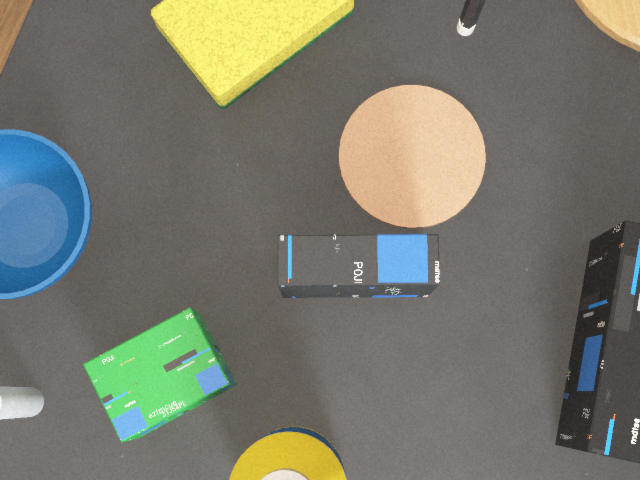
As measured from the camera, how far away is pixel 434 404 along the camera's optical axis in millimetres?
574

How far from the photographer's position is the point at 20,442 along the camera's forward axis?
1.877ft

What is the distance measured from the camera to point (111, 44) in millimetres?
611

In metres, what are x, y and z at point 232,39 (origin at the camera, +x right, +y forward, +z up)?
(-0.053, 0.579, 0.122)

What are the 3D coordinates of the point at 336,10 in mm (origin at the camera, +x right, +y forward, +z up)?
(10, 587, 142)

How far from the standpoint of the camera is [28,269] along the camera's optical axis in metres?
0.582

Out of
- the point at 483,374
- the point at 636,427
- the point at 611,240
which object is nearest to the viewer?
the point at 636,427

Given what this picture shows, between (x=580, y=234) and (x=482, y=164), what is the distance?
0.074m

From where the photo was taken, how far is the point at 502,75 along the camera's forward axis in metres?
0.606

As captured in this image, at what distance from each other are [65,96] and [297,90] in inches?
5.82

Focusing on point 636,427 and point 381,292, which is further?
point 381,292

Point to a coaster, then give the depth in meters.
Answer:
(412, 156), 0.594 meters

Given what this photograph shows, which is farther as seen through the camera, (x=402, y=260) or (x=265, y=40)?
(x=265, y=40)

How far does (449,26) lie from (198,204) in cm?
19.7

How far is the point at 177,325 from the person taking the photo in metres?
0.532

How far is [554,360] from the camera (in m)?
0.578

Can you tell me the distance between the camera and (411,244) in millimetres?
519

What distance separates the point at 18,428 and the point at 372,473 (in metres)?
0.215
